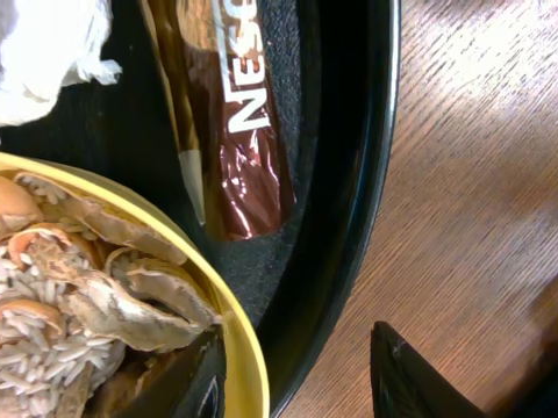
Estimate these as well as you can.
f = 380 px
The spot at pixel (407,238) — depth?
14.1 cm
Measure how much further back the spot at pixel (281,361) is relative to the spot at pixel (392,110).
2.2 cm
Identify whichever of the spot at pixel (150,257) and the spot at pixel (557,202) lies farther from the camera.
the spot at pixel (557,202)
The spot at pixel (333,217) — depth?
11.7 cm
